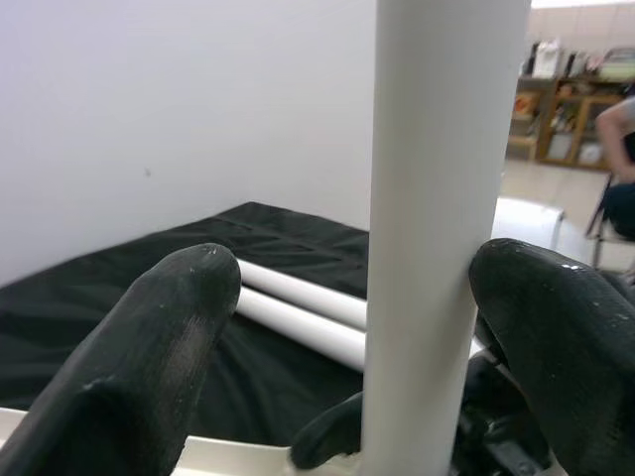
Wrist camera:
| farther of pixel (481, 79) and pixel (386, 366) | pixel (386, 366) |
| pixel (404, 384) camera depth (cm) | 10.7 |
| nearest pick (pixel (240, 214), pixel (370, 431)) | pixel (370, 431) |
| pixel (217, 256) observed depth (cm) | 8.9 |
